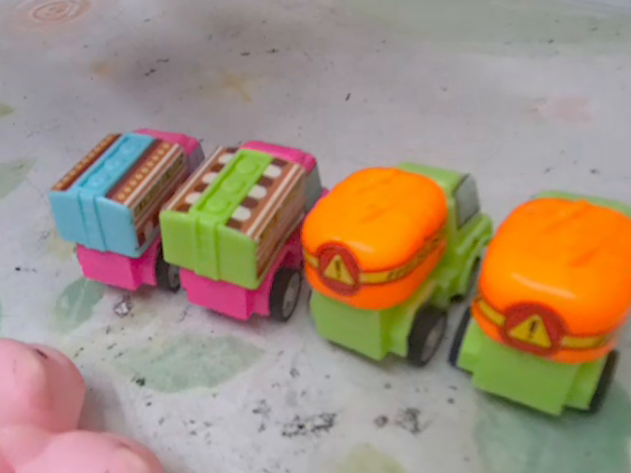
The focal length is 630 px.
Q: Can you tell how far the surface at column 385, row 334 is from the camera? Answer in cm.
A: 14.3 cm
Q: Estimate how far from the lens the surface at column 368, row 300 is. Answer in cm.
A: 13.6 cm
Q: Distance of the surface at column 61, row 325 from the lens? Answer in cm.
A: 16.0 cm
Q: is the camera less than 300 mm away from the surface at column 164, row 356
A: yes
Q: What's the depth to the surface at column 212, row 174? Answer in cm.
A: 15.1 cm
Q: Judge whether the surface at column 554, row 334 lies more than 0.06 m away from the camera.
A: yes
